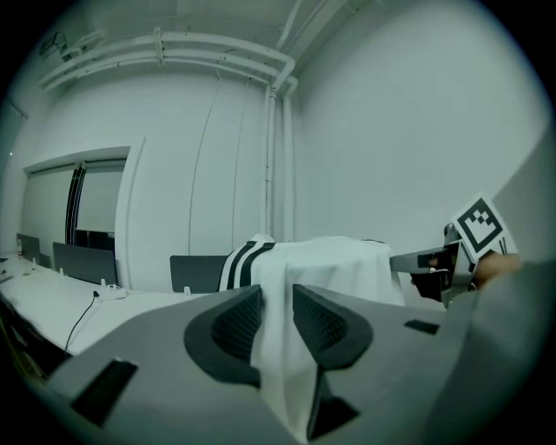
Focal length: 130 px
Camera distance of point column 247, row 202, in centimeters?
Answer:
99.5 cm
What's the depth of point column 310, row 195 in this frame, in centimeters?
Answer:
123.2 cm
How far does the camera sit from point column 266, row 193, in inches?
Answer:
39.2 in
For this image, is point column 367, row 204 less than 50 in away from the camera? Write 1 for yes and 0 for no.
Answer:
1
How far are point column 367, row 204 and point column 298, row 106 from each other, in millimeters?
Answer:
1528 mm
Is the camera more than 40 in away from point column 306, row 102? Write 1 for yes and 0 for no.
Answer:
1
